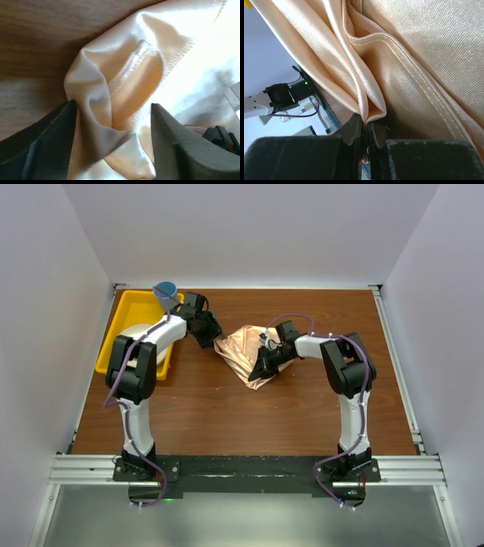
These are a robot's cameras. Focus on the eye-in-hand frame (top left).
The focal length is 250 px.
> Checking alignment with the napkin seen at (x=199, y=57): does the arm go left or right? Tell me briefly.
My answer: right.
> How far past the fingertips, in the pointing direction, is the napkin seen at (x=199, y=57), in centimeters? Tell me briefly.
About 7.9 cm.
